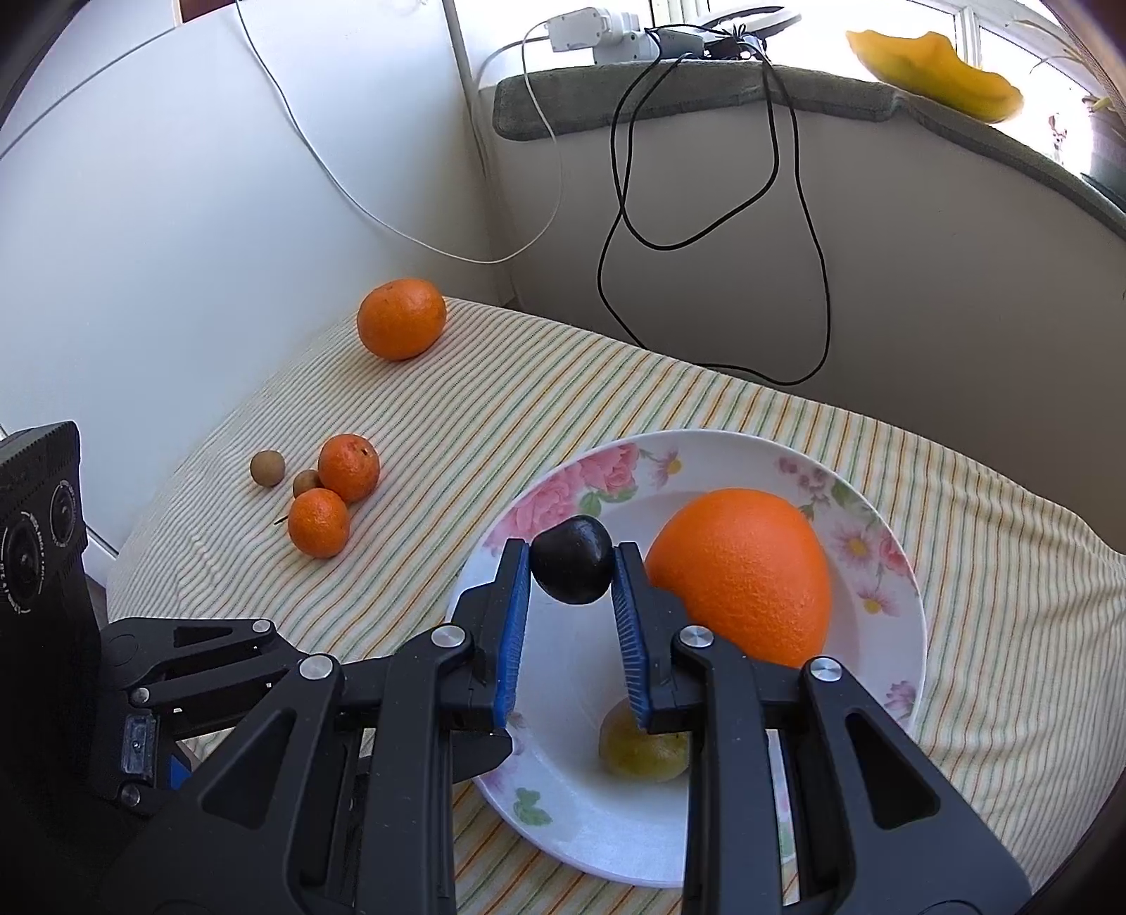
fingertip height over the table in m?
Roughly 0.051 meters.
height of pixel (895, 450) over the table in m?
Roughly 0.000 meters.
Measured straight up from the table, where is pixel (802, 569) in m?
Roughly 0.064 meters.
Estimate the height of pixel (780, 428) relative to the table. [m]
Roughly 0.000 meters.
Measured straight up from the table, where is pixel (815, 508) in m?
Roughly 0.024 meters.
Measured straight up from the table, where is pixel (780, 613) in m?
Roughly 0.063 meters.
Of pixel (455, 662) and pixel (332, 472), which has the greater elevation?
Pixel (455, 662).
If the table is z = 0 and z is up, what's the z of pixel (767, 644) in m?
Roughly 0.060 meters.
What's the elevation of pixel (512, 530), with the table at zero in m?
Roughly 0.029 meters.
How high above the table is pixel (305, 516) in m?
Roughly 0.027 meters.
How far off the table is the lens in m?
Roughly 0.171 meters.
